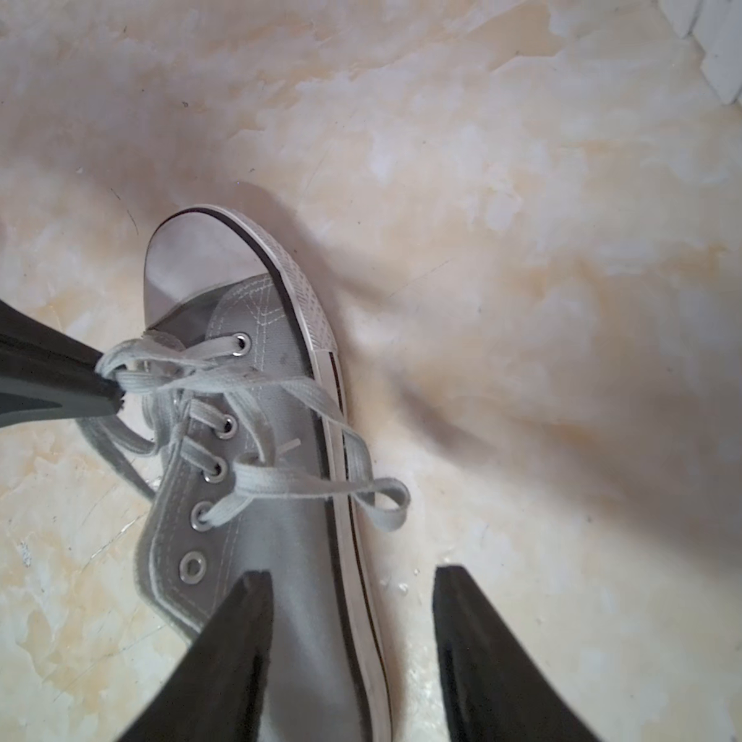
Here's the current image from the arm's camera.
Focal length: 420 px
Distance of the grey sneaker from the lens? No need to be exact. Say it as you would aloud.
Sixteen centimetres.
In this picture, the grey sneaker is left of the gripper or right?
Left.
